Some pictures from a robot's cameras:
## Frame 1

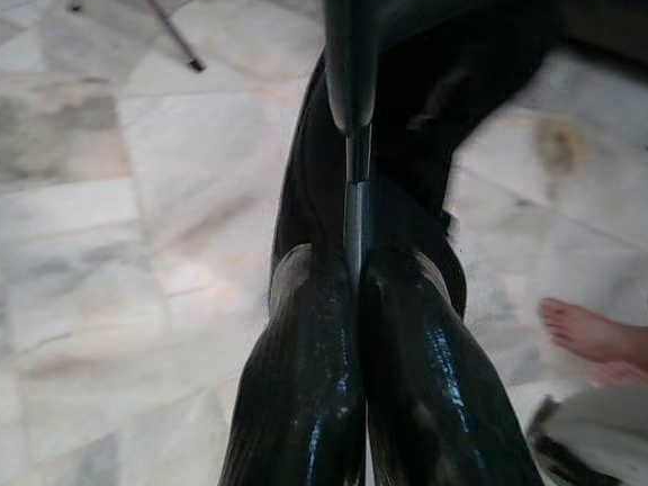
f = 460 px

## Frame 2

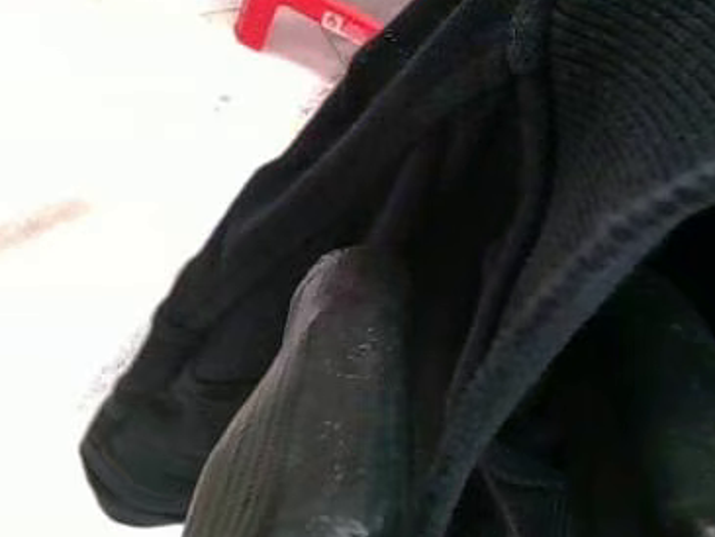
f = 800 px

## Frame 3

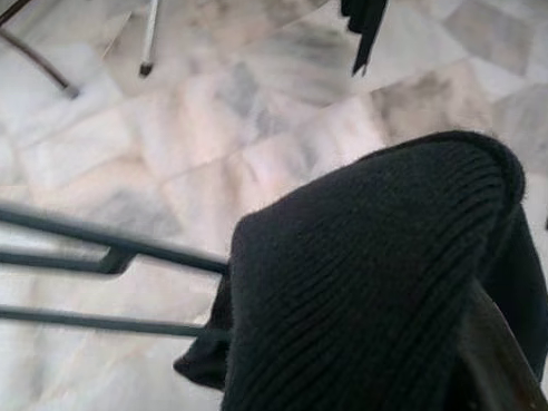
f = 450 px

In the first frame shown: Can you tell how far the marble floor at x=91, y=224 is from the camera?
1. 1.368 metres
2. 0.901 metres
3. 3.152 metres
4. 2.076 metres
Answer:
2
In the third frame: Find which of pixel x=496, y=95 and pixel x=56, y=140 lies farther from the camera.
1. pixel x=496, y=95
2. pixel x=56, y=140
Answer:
1
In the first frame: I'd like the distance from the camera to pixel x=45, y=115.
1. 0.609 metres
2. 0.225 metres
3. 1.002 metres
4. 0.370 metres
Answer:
3
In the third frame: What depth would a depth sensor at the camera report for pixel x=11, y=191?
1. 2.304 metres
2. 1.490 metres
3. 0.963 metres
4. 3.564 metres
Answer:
3
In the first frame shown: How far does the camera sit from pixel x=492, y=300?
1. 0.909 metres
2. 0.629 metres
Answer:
1
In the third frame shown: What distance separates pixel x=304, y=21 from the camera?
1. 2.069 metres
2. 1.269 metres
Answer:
2
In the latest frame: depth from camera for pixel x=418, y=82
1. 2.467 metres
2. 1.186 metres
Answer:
2
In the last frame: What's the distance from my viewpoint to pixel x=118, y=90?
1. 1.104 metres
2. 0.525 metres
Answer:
1
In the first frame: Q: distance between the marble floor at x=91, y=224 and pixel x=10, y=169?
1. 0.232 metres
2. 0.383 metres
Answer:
1
